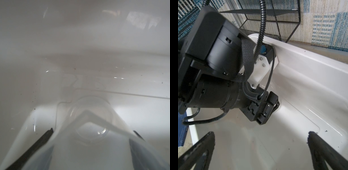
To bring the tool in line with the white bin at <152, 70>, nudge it right.
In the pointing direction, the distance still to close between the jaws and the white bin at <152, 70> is 2.5 inches.
